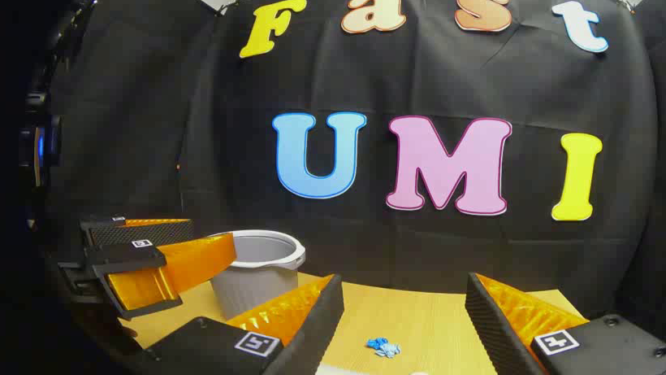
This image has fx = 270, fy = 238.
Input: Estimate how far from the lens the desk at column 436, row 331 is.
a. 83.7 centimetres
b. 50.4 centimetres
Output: b
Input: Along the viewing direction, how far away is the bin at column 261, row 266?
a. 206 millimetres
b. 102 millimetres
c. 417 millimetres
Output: c
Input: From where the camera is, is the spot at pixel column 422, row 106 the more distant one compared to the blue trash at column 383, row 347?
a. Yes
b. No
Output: a
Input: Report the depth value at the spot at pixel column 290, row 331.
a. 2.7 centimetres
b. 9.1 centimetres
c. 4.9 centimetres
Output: b
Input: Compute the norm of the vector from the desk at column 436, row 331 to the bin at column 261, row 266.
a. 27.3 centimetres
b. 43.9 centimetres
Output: b
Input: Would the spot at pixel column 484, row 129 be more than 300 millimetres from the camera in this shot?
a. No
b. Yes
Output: b
